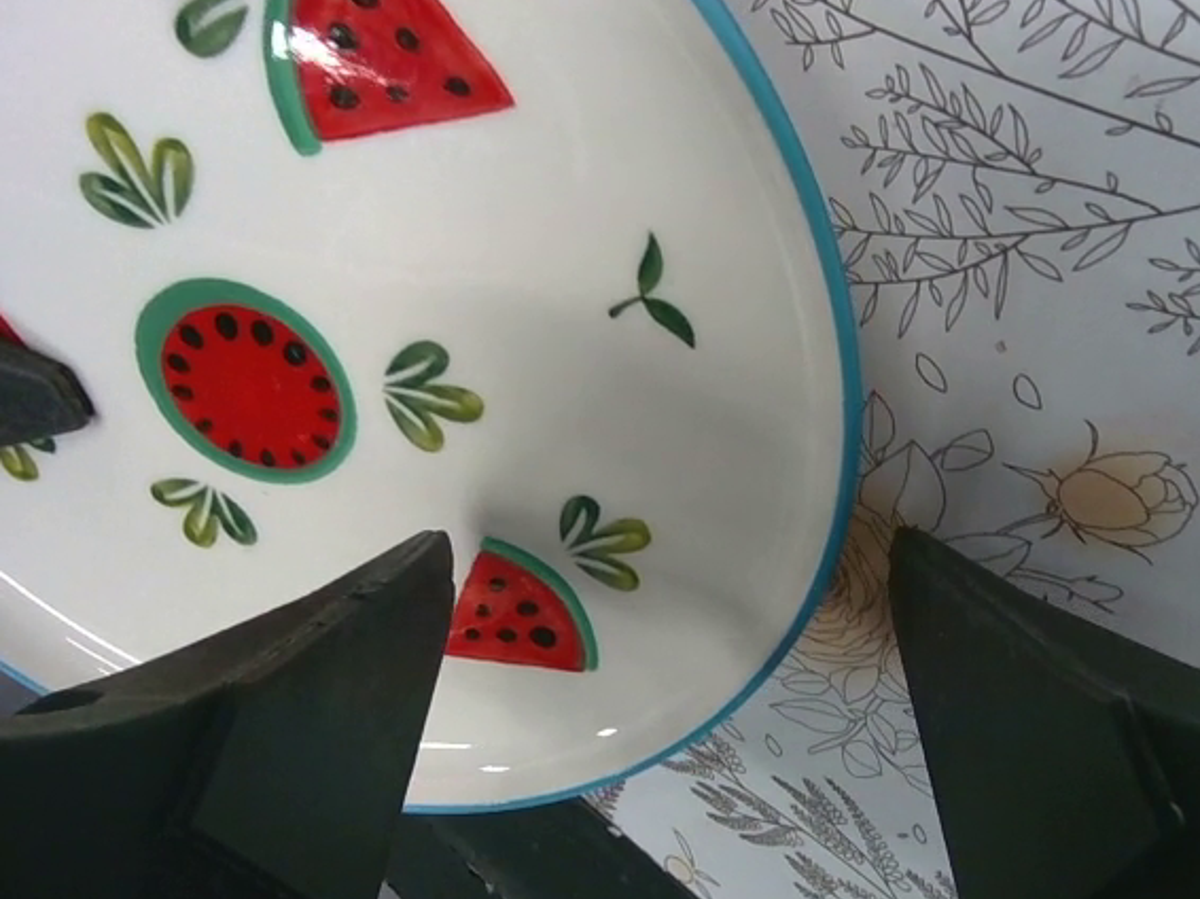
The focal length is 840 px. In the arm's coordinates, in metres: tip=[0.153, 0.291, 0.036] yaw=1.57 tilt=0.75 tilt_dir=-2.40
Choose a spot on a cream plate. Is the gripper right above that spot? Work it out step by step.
Cream plate: pixel (408, 227)
Where the gripper would land: (682, 542)
Gap right in the picture ≈ -0.036 m
Gap up in the picture ≈ 0.057 m
Picture right, in the arm's axes = (cos(yaw), sin(yaw)) = (cos(1.57), sin(1.57)) = (0.001, 1.000)
Picture up, in the arm's axes = (-sin(yaw), cos(yaw)) = (-1.000, 0.001)
Move = gap right × picture right + gap up × picture up = -0.036 × (0.001, 1.000) + 0.057 × (-1.000, 0.001) = (-0.057, -0.036) m
Goal = tip + move = (0.153, 0.291) + (-0.057, -0.036) = (0.096, 0.255) m
Length of the move = √((-0.057)² + (-0.036)²) = 0.067 m
Lined up (within 0.02 m)? 0.067 ≥ 0.02, so no
